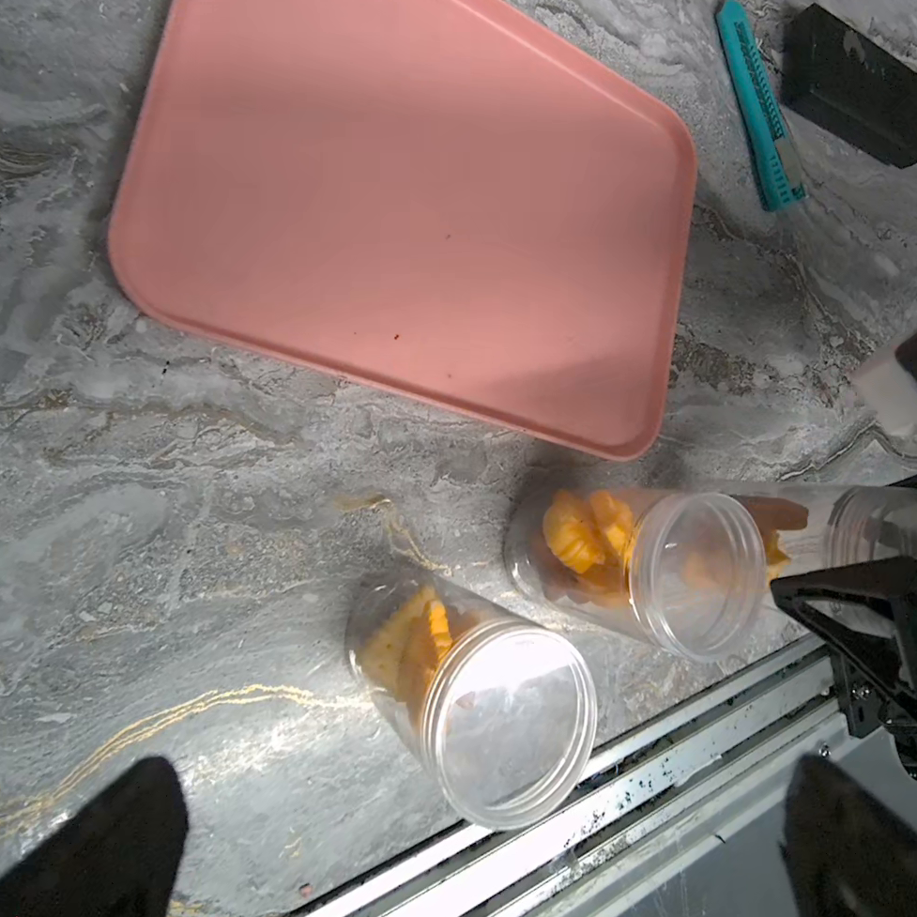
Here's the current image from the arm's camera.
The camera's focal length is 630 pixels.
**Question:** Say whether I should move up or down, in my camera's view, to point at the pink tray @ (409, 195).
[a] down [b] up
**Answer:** [b]

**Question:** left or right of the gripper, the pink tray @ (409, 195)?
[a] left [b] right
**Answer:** [a]

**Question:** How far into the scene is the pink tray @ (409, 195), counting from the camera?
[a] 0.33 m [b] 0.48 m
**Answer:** [a]

